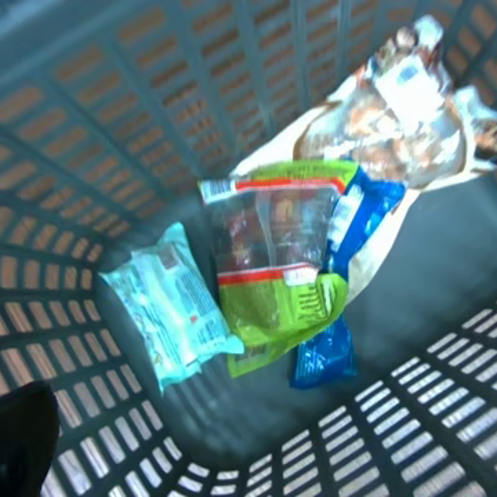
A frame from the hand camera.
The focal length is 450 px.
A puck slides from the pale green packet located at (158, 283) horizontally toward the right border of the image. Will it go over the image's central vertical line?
Yes.
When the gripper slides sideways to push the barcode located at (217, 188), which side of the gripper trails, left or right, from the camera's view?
Right.
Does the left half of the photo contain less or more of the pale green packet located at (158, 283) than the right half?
More.
